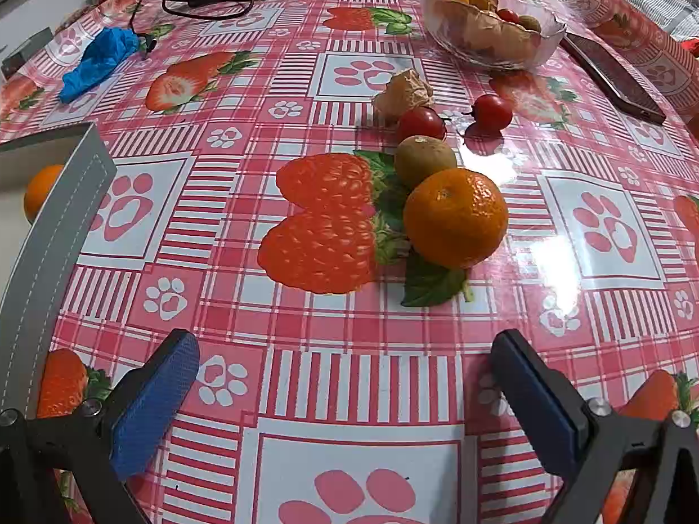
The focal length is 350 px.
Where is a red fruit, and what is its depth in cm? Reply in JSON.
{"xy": [419, 121], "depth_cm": 15.4}
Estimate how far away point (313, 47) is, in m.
0.238
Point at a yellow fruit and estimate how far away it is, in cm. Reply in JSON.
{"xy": [422, 156], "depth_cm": 13.3}
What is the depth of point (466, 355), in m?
0.108
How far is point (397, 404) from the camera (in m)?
0.099
